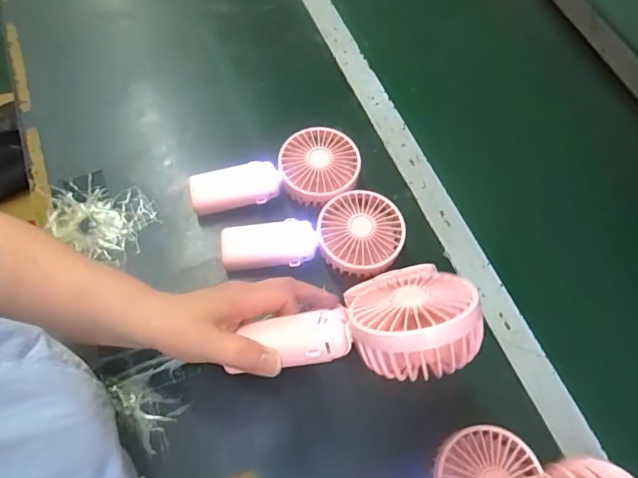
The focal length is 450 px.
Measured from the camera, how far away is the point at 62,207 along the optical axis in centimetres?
47.2

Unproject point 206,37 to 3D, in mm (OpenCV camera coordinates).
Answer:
(-152, -272, 601)

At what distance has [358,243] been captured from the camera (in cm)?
44.1

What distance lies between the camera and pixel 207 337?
307mm

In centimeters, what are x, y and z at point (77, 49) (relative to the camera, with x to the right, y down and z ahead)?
(-32.2, -25.3, 59.3)

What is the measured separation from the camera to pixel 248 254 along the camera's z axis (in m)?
0.449

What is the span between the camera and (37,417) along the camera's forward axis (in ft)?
0.802

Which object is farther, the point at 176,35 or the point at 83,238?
the point at 176,35

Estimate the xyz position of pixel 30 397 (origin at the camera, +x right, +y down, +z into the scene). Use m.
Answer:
(-0.160, 0.088, 0.247)

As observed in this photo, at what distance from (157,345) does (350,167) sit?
269mm

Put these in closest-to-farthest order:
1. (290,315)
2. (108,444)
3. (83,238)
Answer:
(108,444) → (290,315) → (83,238)

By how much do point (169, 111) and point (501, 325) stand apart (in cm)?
49.0

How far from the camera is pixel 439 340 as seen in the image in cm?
26.7

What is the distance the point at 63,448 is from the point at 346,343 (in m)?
0.179

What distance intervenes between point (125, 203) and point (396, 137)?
1.076 ft

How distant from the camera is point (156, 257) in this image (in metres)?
0.463

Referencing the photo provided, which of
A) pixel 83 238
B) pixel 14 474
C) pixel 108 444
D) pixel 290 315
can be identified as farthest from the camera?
pixel 83 238

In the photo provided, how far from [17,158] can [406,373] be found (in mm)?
657

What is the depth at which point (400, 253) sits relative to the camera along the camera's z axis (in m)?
0.442

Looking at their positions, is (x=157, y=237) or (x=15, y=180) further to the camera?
(x=15, y=180)

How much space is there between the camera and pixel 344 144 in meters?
0.487

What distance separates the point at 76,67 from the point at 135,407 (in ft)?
1.480

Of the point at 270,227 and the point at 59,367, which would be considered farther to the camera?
the point at 270,227
